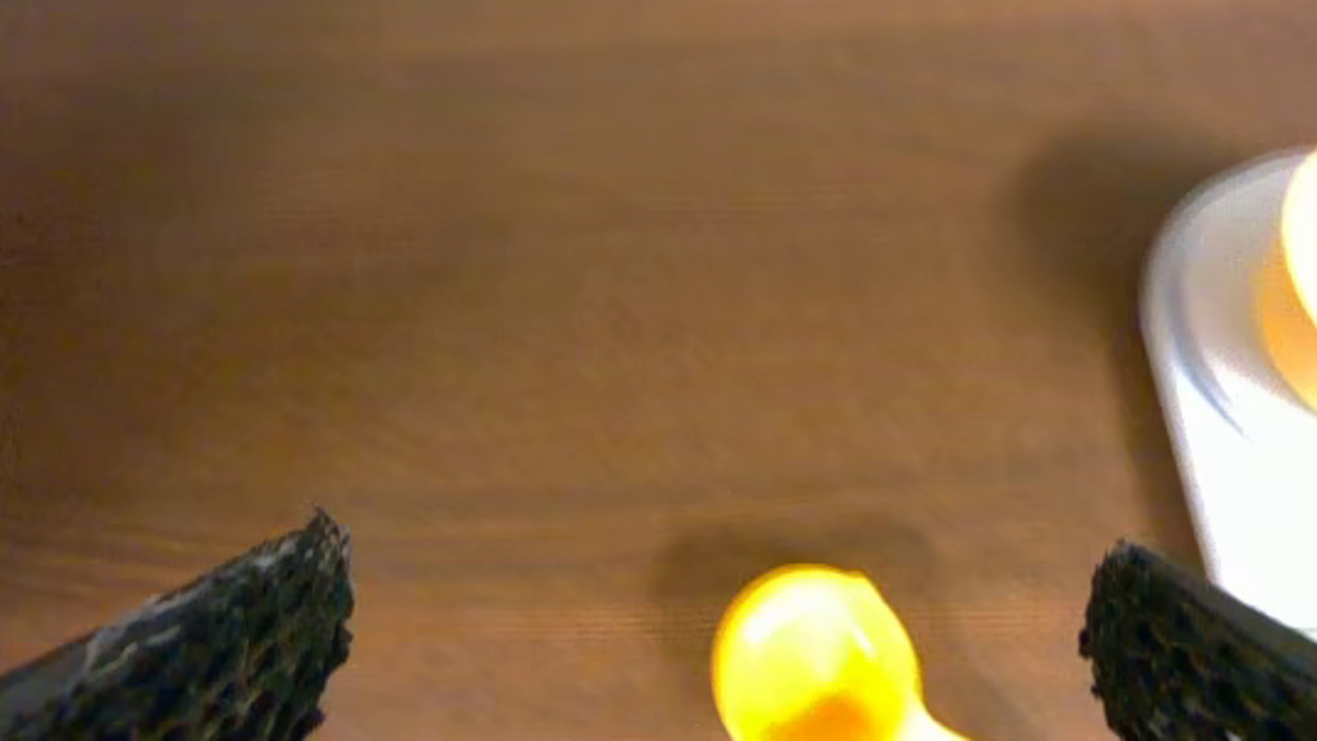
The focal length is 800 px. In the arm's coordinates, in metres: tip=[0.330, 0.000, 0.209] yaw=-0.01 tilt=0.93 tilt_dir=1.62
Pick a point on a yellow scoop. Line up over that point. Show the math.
Yellow scoop: at (816, 658)
Where the gripper would land: (770, 660)
Offset right in the picture ≈ 0.016 m
Offset up in the picture ≈ 0.001 m
Picture right, in the arm's axes = (cos(yaw), sin(yaw)) = (cos(-0.01), sin(-0.01)) = (1.000, -0.010)
Picture up, in the arm's axes = (-sin(yaw), cos(yaw)) = (0.010, 1.000)
Move = offset right · picture right + offset up · picture up = 0.016 · (1.000, -0.010) + 0.001 · (0.010, 1.000) = (0.016, 0.001) m
Goal = tip + move = (0.330, 0.000) + (0.016, 0.001) = (0.346, 0.001) m
Length of the move = √(0.016² + 0.001²) = 0.016 m
Lined up before moving (within 0.02 m)? 0.016 < 0.02, so yes
